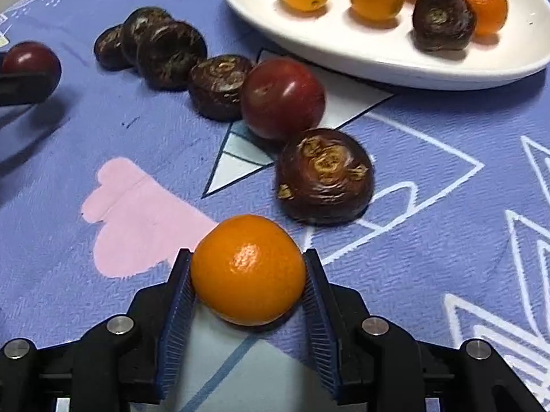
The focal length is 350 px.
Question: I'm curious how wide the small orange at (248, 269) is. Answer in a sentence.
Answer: The breadth of the small orange at (248, 269) is about 0.033 meters.

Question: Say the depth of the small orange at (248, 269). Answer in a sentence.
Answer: The small orange at (248, 269) lies at roughly 0.098 meters from the camera.

